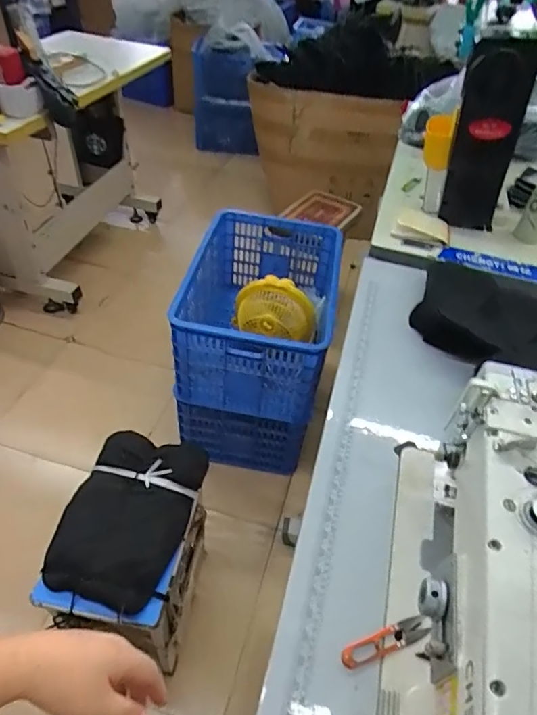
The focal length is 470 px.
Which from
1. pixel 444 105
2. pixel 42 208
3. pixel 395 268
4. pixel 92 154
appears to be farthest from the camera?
pixel 92 154

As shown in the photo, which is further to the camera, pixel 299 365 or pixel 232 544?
pixel 232 544

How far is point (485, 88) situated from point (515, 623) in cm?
105.0

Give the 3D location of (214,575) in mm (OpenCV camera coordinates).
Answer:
(-157, 630, 1354)

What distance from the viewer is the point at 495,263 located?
1.151 m

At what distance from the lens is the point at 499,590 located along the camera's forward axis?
385mm

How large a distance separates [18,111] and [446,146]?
127.7 centimetres

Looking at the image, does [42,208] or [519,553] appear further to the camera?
[42,208]

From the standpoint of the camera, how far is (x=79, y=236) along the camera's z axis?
219.6cm

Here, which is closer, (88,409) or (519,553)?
(519,553)

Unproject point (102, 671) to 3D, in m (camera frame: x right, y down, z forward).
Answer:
(-0.133, 0.251, 0.374)

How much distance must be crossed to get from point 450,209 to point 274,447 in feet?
2.757

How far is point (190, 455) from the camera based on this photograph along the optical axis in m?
1.004

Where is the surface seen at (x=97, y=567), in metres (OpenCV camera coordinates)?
(-0.298, 0.365, 0.814)

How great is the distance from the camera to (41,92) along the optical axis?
4.815 ft

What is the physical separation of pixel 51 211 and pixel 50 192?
0.090m

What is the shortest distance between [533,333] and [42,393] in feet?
5.315

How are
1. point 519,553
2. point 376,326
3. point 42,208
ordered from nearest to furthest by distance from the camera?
point 519,553 < point 376,326 < point 42,208

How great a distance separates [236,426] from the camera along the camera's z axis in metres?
1.393

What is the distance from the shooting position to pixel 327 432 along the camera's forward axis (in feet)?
2.492

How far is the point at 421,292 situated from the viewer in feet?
3.390

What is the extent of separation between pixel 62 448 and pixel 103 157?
149.7cm

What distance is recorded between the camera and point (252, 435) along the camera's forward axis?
140.7 centimetres
